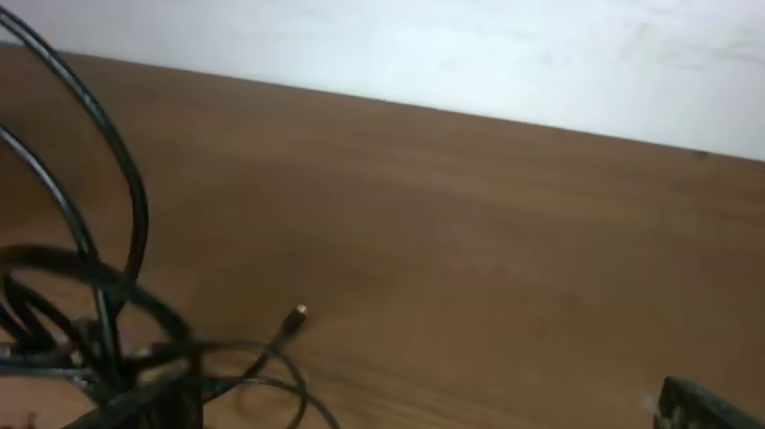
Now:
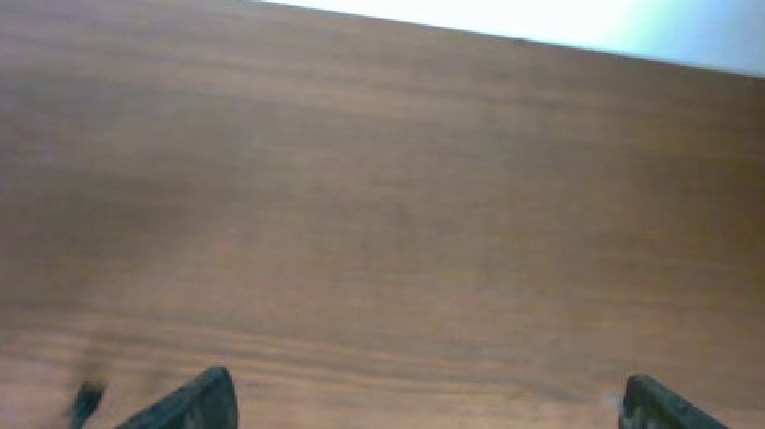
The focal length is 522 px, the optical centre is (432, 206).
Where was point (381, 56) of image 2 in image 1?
[564, 162]
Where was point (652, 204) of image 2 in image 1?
out of view
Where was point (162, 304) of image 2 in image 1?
[366, 353]
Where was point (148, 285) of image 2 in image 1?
[357, 335]
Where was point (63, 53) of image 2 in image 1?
[316, 150]
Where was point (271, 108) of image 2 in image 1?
[466, 201]
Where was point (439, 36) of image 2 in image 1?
[619, 146]
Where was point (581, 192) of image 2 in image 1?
[764, 305]
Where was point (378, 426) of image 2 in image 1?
out of view
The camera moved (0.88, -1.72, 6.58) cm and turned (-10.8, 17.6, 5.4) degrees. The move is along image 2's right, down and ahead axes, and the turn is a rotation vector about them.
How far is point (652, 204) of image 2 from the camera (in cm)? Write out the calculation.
Match in image 1: out of view, so can't triangulate
Depth by eye ≈ 53.7 cm
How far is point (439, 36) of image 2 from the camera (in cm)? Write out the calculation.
Match in image 1: (619, 146)
Lens distortion: small
Corrected for the turn = (619, 146) rotated by (10.8, -17.6, -5.4) degrees = (444, 39)
Disparity in x = 444 − 439 = 5 px, too small to triangulate
Depth by eye ≈ 61.6 cm
